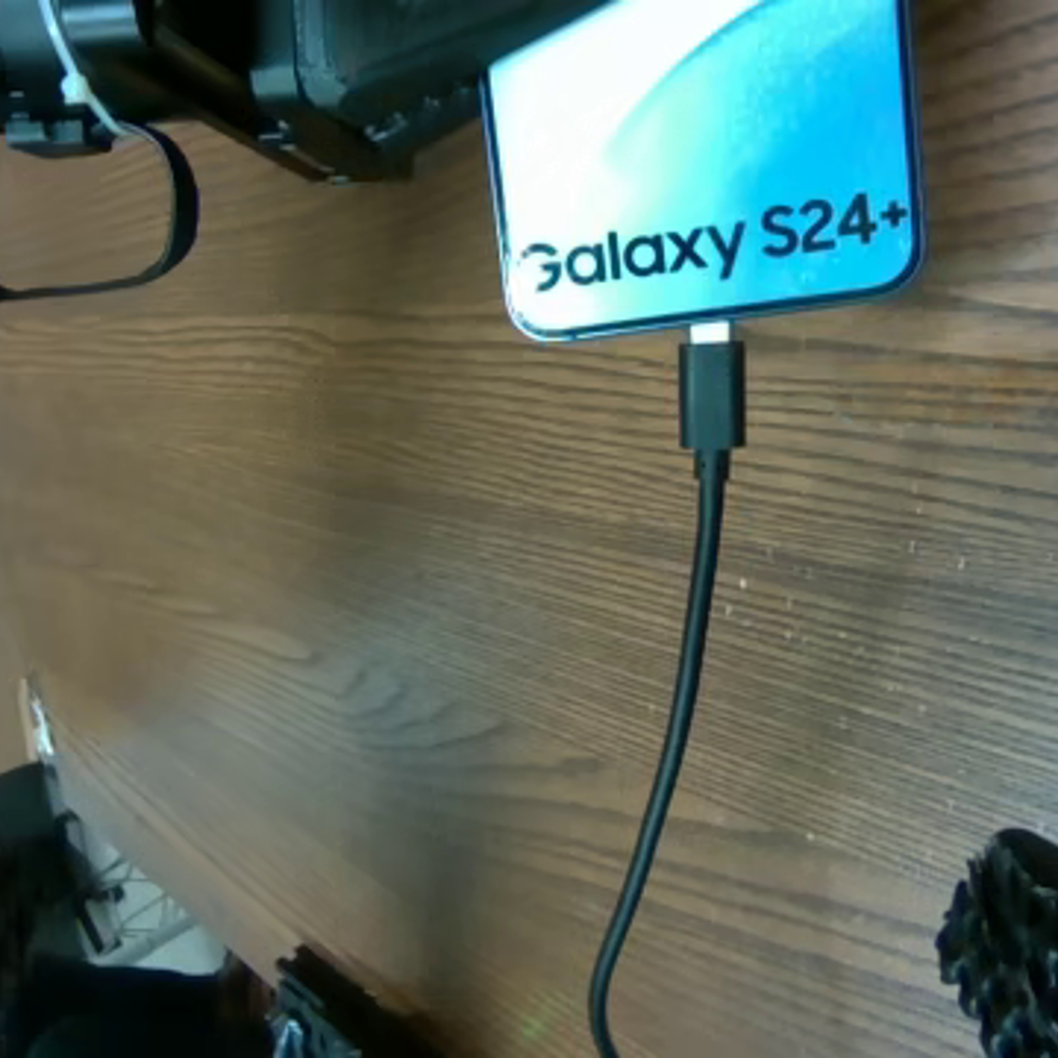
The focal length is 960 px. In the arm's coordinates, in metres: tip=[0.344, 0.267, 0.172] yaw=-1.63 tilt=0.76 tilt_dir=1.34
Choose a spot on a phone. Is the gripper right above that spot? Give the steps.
Phone: pixel (703, 136)
Going straight down, the gripper lands at: (1051, 502)
Gap right in the picture ≈ -0.047 m
Gap up in the picture ≈ 0.076 m
Picture right, in the arm's axes = (cos(yaw), sin(yaw)) = (cos(-1.63), sin(-1.63)) = (-0.059, -0.998)
Picture up, in the arm's axes = (-sin(yaw), cos(yaw)) = (0.998, -0.059)
Move = gap right × picture right + gap up × picture up = -0.047 × (-0.059, -0.998) + 0.076 × (0.998, -0.059) = (0.079, 0.042) m
Goal = tip + move = (0.344, 0.267) + (0.079, 0.042) = (0.423, 0.309) m
Distance to move = √(0.079² + 0.042²) = 0.089 m
Lined up (within 0.02 m)? 0.089 ≥ 0.02, so no
